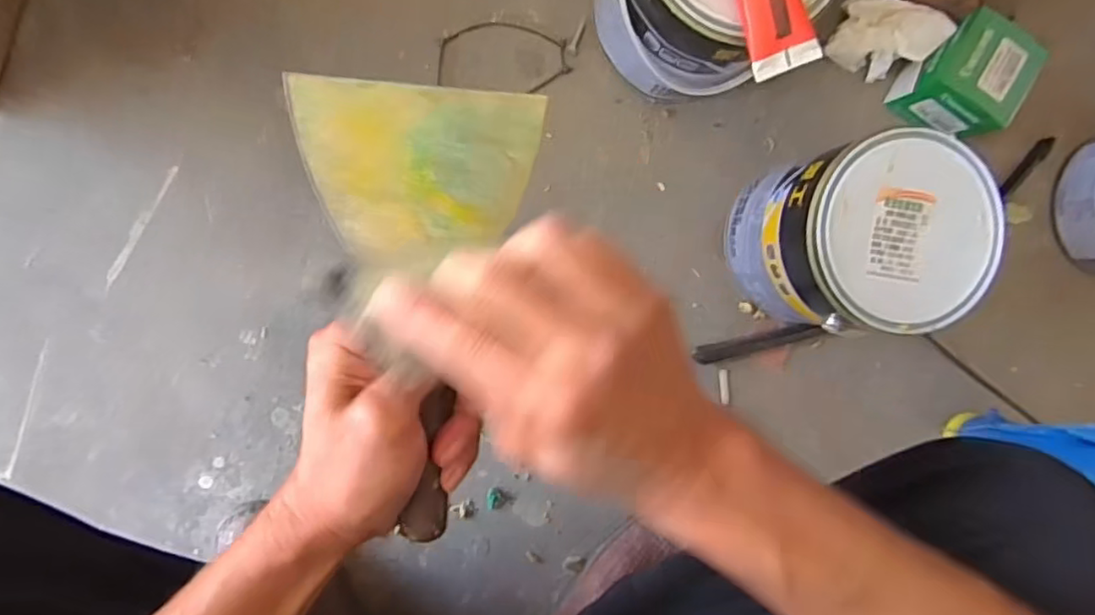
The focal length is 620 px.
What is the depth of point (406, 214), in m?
0.295
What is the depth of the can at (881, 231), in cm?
54.7
